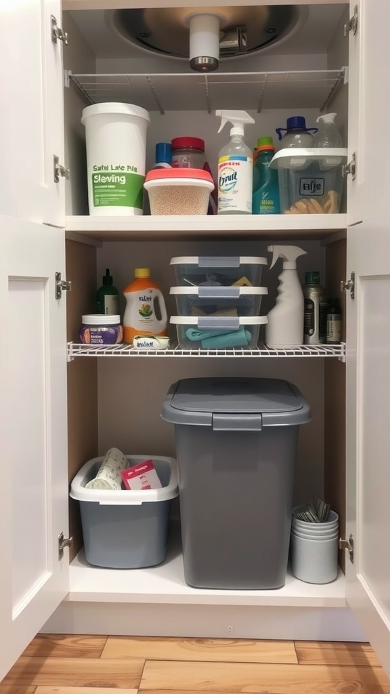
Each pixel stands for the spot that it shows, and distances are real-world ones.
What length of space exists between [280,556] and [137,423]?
0.64m

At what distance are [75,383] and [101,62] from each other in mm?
981

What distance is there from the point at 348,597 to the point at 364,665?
0.15 meters

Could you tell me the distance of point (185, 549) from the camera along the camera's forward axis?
1.51 metres

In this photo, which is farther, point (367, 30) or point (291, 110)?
point (291, 110)

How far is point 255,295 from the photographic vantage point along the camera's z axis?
5.11 feet

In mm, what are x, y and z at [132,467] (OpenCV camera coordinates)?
(-173, 333, 1696)

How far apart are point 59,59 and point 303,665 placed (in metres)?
1.50

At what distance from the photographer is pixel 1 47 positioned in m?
1.10

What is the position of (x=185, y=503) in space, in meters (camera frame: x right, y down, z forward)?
(-0.02, 0.38, 1.50)

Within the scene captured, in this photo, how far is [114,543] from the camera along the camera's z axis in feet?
5.20

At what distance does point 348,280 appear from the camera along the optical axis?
1403mm

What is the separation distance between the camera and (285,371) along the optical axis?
1.87 m

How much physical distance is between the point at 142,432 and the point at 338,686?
2.91ft

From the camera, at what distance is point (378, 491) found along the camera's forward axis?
1.18 m

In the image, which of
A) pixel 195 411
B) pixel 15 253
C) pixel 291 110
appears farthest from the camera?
pixel 291 110

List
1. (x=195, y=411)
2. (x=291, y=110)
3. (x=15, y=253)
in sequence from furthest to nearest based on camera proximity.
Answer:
(x=291, y=110) > (x=195, y=411) > (x=15, y=253)

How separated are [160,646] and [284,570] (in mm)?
350

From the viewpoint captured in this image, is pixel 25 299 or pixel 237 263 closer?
pixel 25 299

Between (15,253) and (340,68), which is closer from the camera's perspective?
(15,253)

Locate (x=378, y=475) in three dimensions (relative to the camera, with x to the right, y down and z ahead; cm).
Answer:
(36, 25, 118)

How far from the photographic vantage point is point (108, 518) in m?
1.58

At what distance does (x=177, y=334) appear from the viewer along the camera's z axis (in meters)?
1.75
